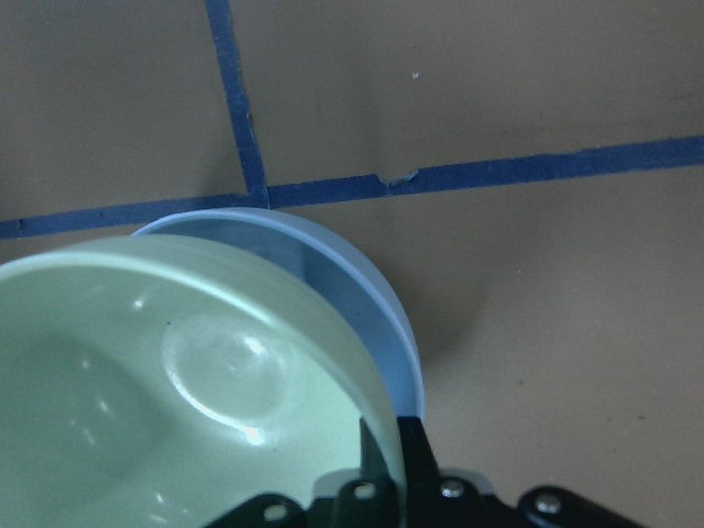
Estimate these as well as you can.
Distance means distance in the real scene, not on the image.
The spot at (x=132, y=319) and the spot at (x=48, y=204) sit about 0.13 m from each other.
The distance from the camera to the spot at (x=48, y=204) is 0.26 m.
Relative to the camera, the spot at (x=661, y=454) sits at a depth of 0.22 m.
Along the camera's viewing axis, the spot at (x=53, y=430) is 0.16 m out.
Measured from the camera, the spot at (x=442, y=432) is 0.24 m away.
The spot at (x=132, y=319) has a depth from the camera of 0.17 m.
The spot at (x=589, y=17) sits 0.17 m from the camera.
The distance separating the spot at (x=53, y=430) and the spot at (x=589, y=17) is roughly 0.22 m.
